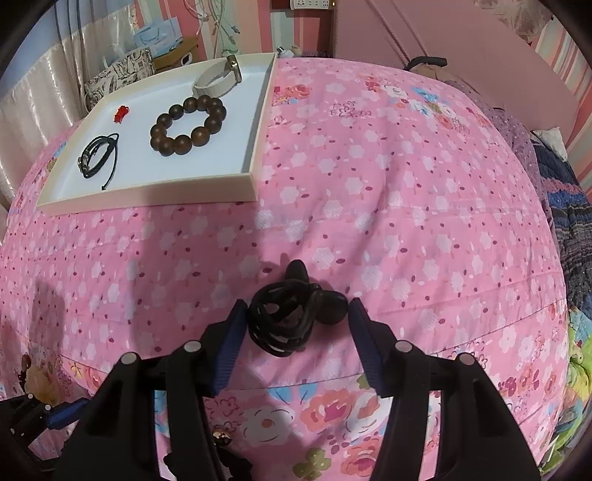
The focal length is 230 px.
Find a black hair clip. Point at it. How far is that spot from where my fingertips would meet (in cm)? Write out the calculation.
Where the fingertips would meet: at (298, 305), depth ~ 12.9 cm
Black hair clip: at (280, 331), depth ~ 10.3 cm
Forward = object depth - fingertip depth = 10.3 - 12.9 = -2.6 cm
Right of the fingertips ~ -0.9 cm
Down from the fingertips ~ 0.6 cm
Distance = sqrt(forward**2 + right**2 + down**2) = sqrt((-2.6)**2 + (-0.9)**2 + 0.6**2) = 2.8 cm
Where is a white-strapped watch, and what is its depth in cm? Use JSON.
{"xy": [229, 82], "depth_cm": 22.7}
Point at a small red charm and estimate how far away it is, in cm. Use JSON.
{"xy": [122, 111], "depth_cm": 23.3}
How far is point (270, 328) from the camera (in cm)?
10.4
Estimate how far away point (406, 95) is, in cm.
23.0
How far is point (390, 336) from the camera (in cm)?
8.1
